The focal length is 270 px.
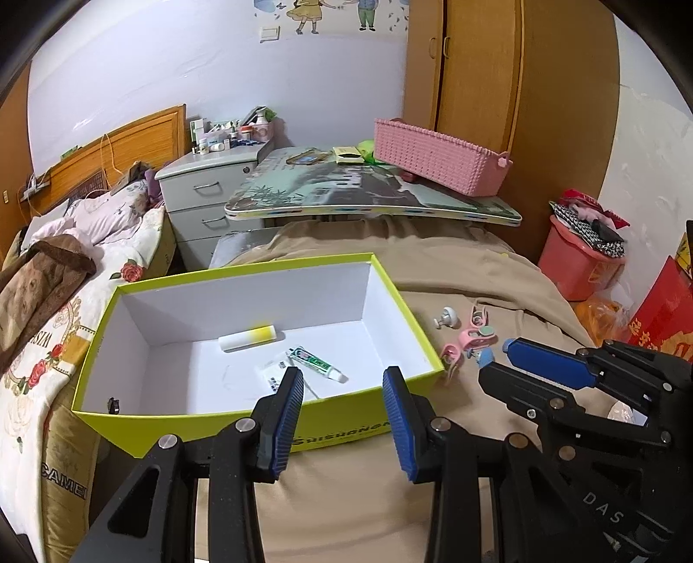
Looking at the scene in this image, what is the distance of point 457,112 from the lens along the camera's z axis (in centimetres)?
64.4

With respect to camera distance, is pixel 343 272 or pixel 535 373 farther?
pixel 343 272

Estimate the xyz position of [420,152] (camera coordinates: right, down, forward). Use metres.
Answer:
(0.153, -0.304, 0.453)

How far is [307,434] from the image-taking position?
0.569 feet

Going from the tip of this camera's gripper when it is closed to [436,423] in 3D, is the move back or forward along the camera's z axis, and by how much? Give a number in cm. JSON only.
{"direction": "back", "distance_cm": 5.3}

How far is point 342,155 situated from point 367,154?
6.9 cm

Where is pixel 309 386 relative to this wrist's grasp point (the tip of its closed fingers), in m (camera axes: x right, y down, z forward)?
(-0.034, 0.045, 0.119)

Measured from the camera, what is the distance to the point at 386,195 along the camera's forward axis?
0.45 m

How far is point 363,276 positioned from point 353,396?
15.2cm

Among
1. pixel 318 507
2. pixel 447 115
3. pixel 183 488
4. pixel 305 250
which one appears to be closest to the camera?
pixel 183 488

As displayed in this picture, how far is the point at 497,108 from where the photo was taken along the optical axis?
45.8 centimetres

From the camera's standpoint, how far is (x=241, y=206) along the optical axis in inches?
16.31

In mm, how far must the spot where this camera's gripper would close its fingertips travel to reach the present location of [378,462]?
126

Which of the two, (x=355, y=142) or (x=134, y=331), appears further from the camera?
(x=355, y=142)

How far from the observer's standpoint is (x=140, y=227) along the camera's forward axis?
750mm

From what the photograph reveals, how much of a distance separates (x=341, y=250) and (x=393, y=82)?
1160 mm

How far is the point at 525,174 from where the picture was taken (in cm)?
53.9

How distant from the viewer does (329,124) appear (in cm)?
108.8

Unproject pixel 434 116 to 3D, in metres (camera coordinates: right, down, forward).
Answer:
(0.333, -0.694, 0.761)

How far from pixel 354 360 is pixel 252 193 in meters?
0.38

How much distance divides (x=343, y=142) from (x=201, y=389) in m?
1.31

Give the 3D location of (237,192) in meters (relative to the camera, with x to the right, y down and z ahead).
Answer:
(-0.212, -0.223, 0.466)

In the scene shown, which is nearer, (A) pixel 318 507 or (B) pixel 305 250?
(A) pixel 318 507

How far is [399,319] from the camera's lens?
0.709 feet

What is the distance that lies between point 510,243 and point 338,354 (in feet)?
2.35

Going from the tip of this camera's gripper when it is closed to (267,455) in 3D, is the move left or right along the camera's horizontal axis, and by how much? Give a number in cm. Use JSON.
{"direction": "left", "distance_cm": 2.3}

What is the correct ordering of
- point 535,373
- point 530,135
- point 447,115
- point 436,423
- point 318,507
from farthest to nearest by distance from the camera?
1. point 447,115
2. point 530,135
3. point 318,507
4. point 535,373
5. point 436,423
